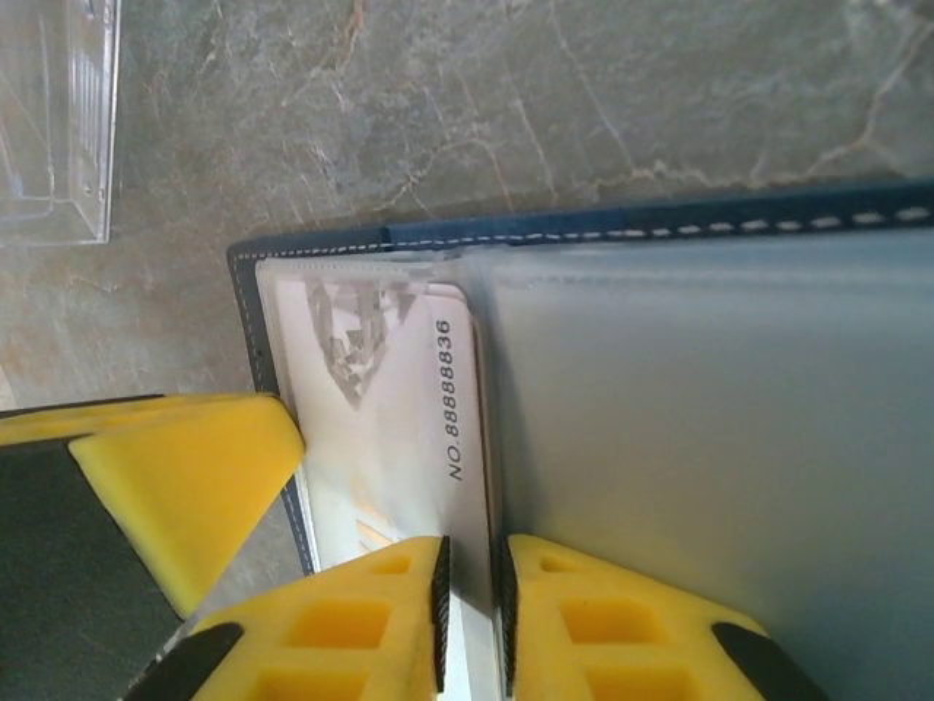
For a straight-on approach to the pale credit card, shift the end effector 2 cm to the left and 3 cm up.
